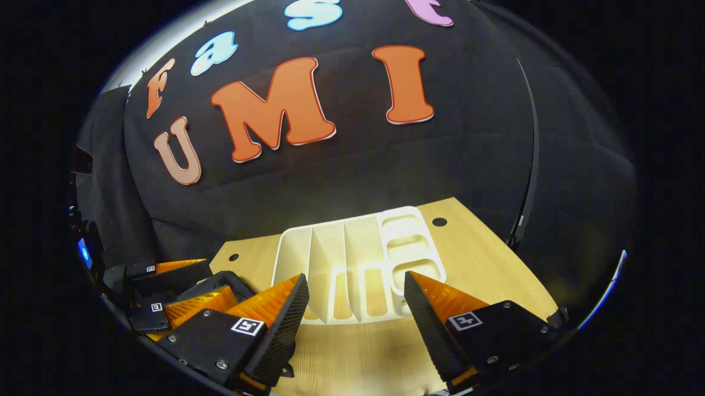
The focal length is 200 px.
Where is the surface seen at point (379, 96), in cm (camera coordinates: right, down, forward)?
(7.3, -30.8, 44.7)

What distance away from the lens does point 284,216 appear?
68.8 centimetres

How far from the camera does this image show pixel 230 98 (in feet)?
1.342

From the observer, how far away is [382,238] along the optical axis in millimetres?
371

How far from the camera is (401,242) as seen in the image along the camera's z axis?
0.364m

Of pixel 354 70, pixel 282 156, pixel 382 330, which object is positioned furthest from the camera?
pixel 282 156

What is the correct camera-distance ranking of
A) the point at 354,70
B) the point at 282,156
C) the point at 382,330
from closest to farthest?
the point at 382,330 → the point at 354,70 → the point at 282,156

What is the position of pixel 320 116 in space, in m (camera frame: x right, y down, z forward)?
(-0.085, -0.250, 0.474)

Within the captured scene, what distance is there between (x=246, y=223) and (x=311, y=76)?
650 mm

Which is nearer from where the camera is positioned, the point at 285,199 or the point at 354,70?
the point at 354,70

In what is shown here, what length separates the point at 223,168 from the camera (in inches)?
21.56

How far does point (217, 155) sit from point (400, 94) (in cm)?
60.6

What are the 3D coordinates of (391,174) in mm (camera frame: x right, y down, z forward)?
(126, -84, 602)

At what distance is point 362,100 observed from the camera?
0.451 metres

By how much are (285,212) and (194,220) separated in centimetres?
49.3

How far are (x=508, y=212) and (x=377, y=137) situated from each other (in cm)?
76.8

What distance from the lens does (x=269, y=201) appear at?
0.643 metres

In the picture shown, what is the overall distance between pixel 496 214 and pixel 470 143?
0.438 metres

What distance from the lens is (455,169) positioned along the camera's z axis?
0.595 metres

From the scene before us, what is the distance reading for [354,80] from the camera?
0.417m

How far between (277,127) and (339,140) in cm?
18.4

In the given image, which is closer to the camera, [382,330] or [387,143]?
[382,330]

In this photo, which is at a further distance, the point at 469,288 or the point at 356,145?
the point at 356,145
